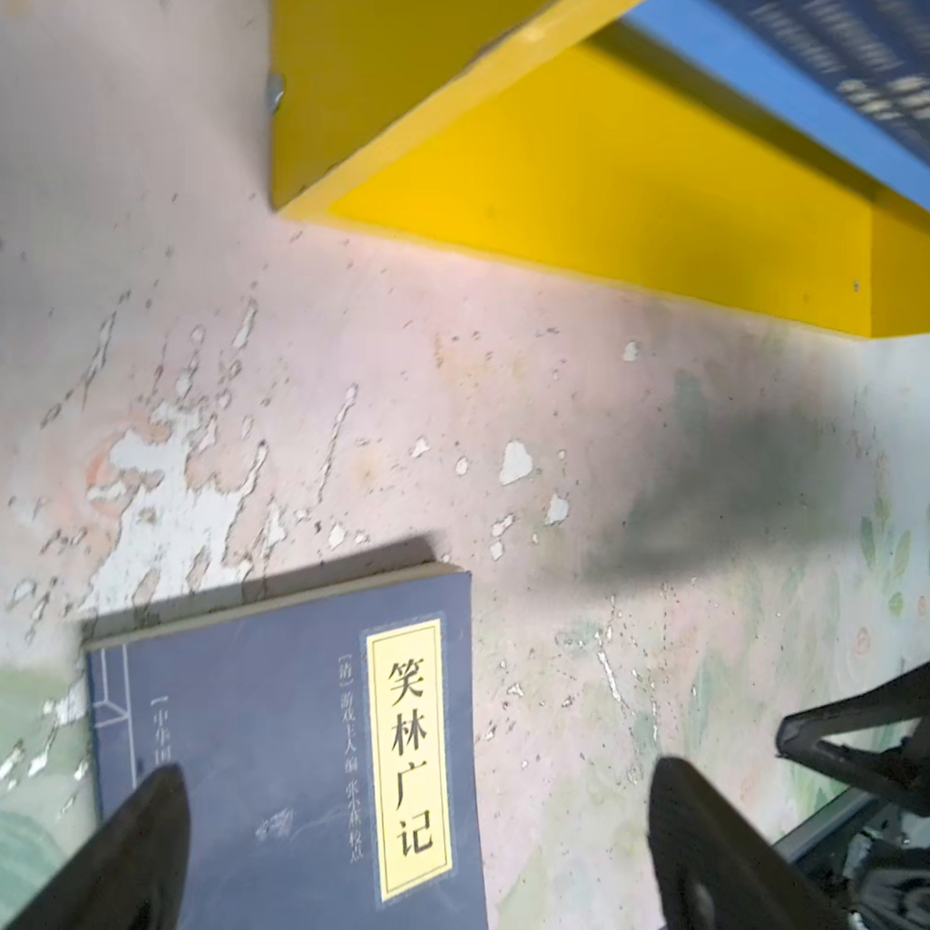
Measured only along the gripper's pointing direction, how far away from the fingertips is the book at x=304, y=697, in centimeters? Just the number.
8.6
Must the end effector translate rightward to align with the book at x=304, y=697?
Nope
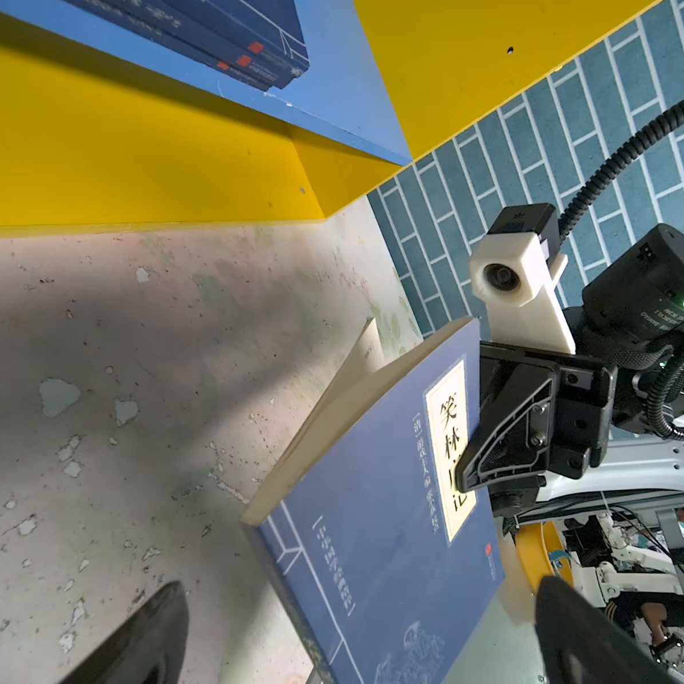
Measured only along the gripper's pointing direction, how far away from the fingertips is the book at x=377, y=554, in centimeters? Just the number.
4.1
